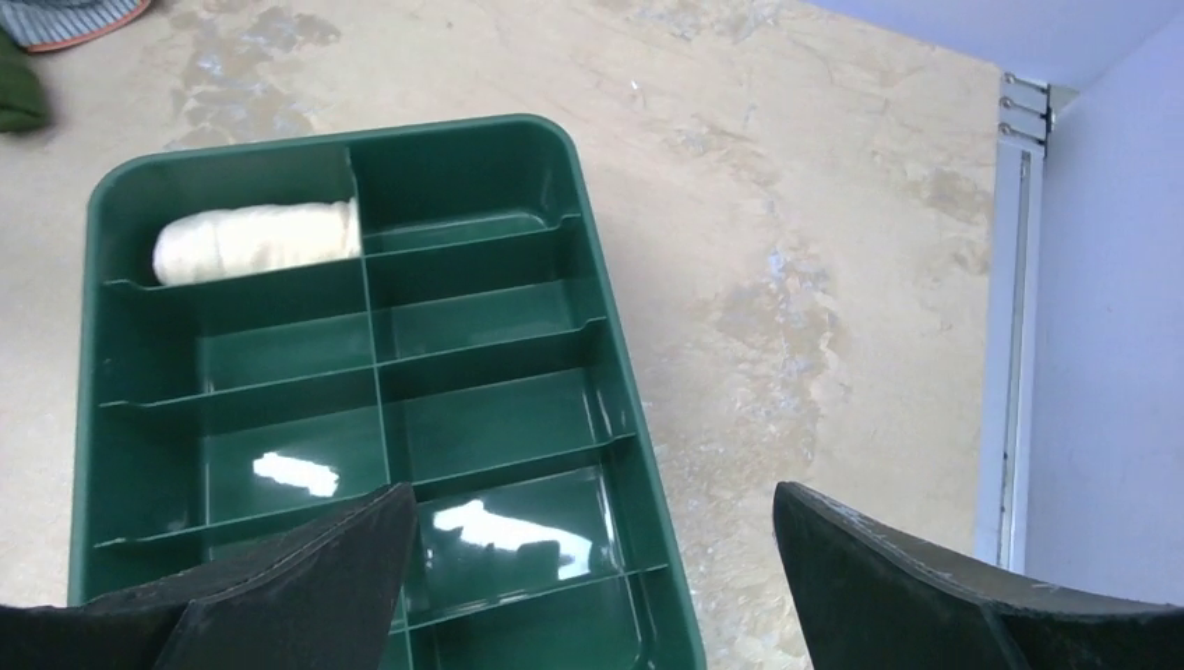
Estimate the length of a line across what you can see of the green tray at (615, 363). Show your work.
Physical size: about 24.0 cm
Opposite edges: (80, 392), (635, 392)
Apparent size = 635 - 80 = 555 px
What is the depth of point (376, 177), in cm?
34.4
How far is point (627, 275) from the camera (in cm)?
39.8
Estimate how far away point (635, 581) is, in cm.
32.5
